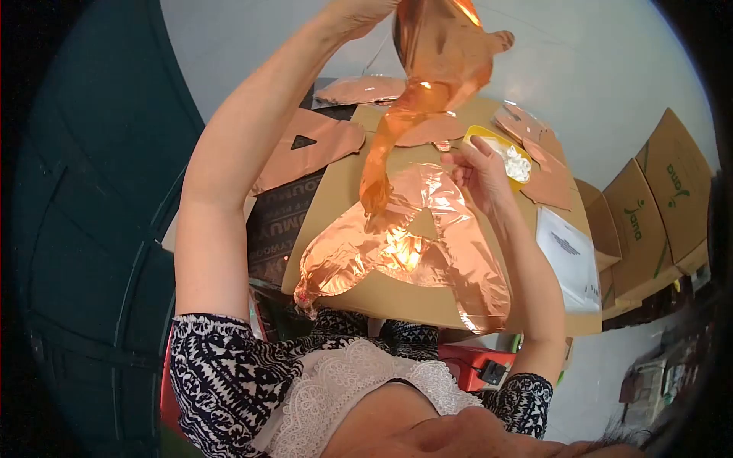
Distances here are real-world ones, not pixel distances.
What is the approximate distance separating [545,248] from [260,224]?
2.110 feet

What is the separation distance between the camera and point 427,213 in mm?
472

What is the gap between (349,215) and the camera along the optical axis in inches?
18.25

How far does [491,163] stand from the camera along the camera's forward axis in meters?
0.304

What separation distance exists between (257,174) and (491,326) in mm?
441

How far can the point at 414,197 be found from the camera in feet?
1.602

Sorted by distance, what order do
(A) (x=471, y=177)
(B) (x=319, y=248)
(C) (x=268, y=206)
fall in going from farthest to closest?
1. (C) (x=268, y=206)
2. (B) (x=319, y=248)
3. (A) (x=471, y=177)

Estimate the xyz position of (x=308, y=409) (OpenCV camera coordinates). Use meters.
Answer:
(-0.053, 0.153, 0.148)

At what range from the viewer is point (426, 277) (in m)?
0.403

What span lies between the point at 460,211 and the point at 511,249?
192 mm

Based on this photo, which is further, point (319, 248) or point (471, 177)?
point (319, 248)

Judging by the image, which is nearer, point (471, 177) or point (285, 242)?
point (471, 177)

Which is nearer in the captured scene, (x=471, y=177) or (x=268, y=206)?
(x=471, y=177)

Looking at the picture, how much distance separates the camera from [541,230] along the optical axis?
1.479 ft

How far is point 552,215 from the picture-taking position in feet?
1.549

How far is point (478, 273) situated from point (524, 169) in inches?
11.91

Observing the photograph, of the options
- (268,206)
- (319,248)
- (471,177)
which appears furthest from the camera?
(268,206)

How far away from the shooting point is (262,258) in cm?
42.6

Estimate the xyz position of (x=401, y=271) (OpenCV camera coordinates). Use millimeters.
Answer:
(56, 78, 411)

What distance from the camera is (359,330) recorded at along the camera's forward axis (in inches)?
23.33

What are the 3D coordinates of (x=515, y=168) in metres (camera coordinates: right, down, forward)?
(0.349, -0.143, 0.474)

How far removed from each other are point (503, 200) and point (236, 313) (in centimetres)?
34.7

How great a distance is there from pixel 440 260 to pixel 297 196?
0.327m
